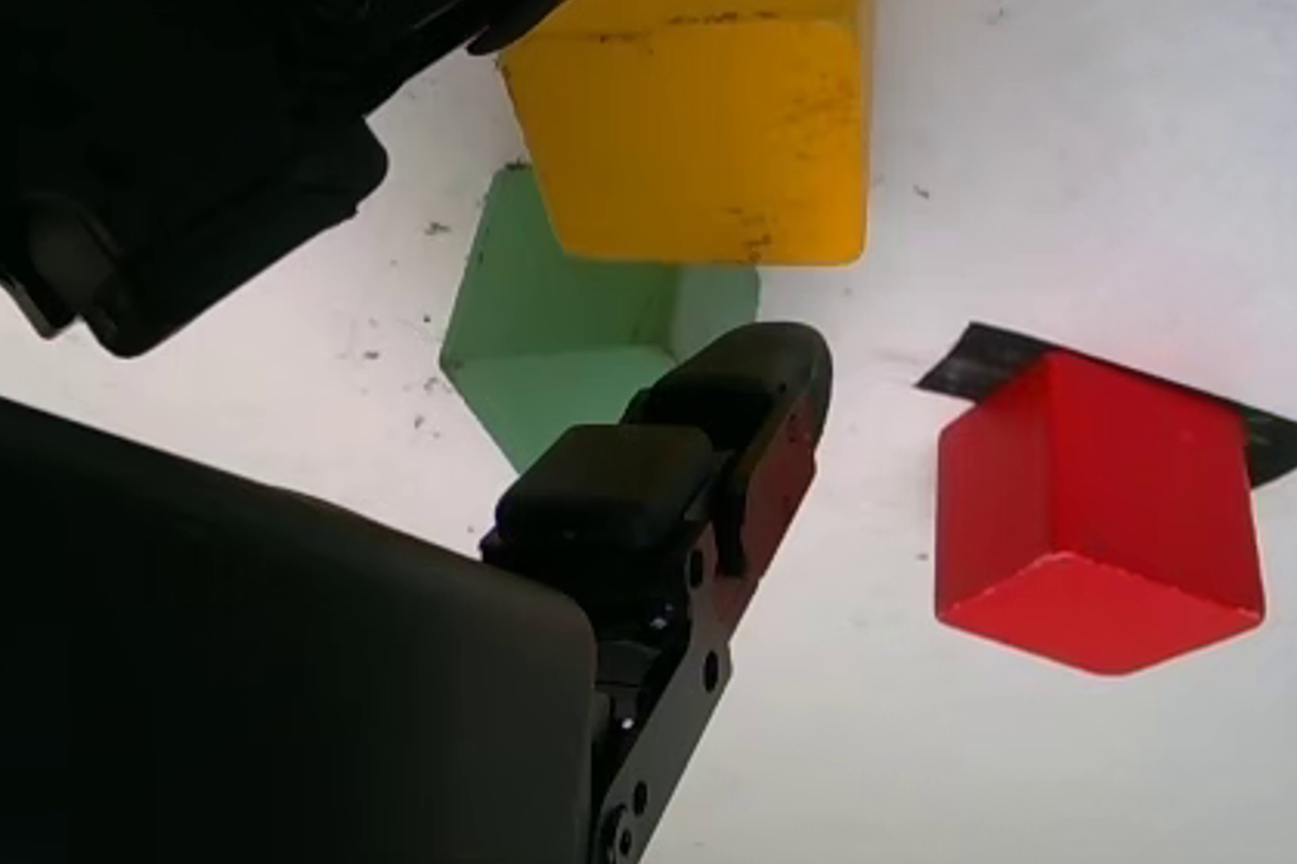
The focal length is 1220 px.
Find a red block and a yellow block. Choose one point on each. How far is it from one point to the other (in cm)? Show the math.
Red block: pixel (1094, 484), depth ~ 24.4 cm
Yellow block: pixel (694, 94), depth ~ 16.4 cm
Offset in the image plane ~ 11.4 cm
Depth offset = 24.4 - 16.4 = 8.0 cm
Distance = sqrt(offset in the image plane**2 + depth offset**2) = sqrt(11.4**2 + 8.0**2) = 13.9 cm
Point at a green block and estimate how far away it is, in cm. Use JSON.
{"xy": [558, 342], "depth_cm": 21.7}
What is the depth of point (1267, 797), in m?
0.436
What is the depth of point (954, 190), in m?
0.232
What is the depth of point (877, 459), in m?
0.315
